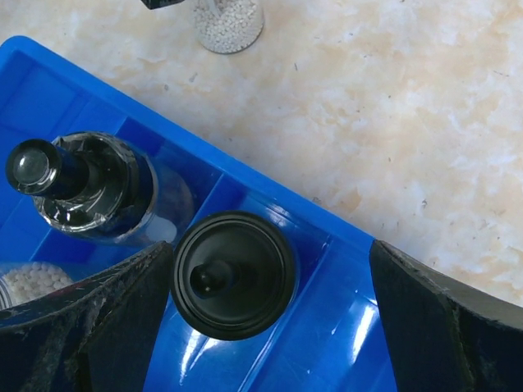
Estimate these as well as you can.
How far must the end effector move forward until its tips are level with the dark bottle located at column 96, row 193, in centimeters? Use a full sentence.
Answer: The fingertips would draw level with the dark bottle located at column 96, row 193 after a forward move of 3.6 cm.
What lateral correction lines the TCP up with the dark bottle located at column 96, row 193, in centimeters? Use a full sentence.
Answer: Laterally, the dark bottle located at column 96, row 193 lies away from the gripper tips by 8.9 cm to the left.
